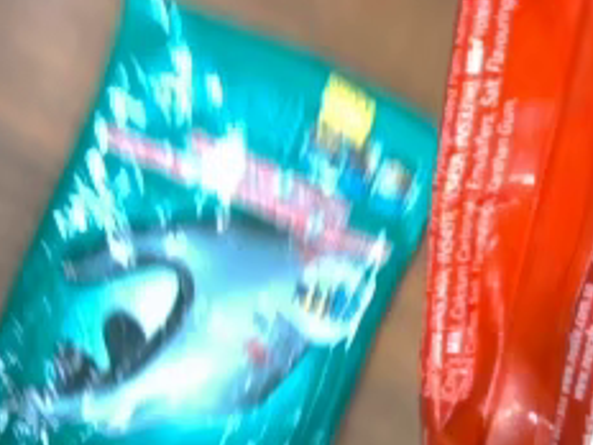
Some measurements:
Looking through the camera, the spot at pixel (228, 249) is about thirty-three centimetres away.
Looking through the camera, the spot at pixel (494, 438) is about eight centimetres away.
Looking through the camera, the spot at pixel (249, 402) is about thirty-two centimetres away.
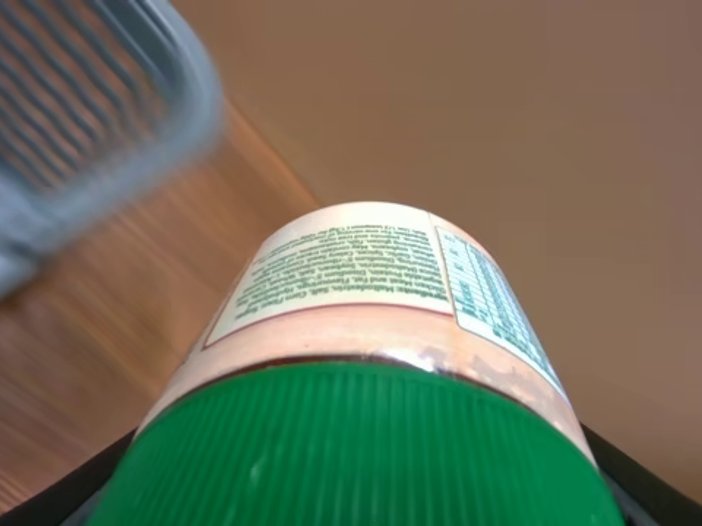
Looking through the camera, the spot at pixel (230, 100) is about sixty-nine centimetres away.
Looking through the camera, the spot at pixel (679, 440) is about seventy-four centimetres away.
Looking through the camera, the spot at pixel (142, 351) is about forty-nine centimetres away.
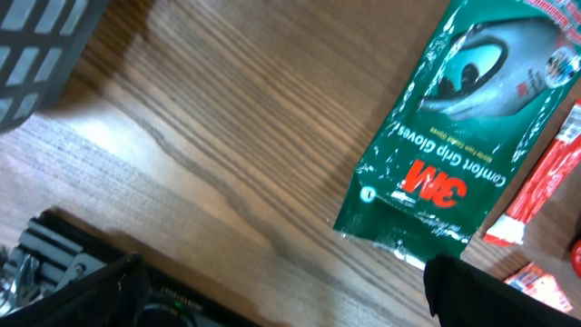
Looking through the camera, the spot at pixel (295, 89) is about twenty-five centimetres away.
Looking through the camera, the spot at pixel (162, 139) is about twenty-six centimetres away.
Looking through the camera, the spot at pixel (355, 133) is about twenty-six centimetres away.
